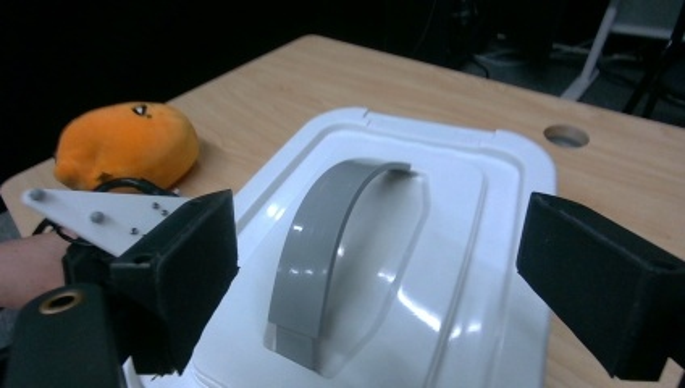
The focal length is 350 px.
Query: From the viewpoint of this shot, is the single grey handle at (323,243) under 30 cm away? (Y/N)
Result: Y
Query: How far away does the spot at pixel (509,78) sit from the point where this was shot?
Result: The camera is 173.6 cm from the spot at pixel (509,78).
Query: Looking at this photo, what's the depth of the spot at pixel (659,206)?
Result: 33.7 cm or so.
Query: Say the depth of the spot at pixel (49,214).
Result: Looks like 18.7 cm.
Query: Need the closer of the spot at pixel (115,173) and the spot at pixel (403,261) to the camera.
Result: The spot at pixel (403,261) is nearer.
Query: For this photo, is the spot at pixel (331,324) or the spot at pixel (84,225) closer to the camera?
Result: It looks like the spot at pixel (331,324) is nearer.
Query: How far off is the spot at pixel (509,78) from the spot at pixel (49,214)?
Result: It's about 193.5 cm.
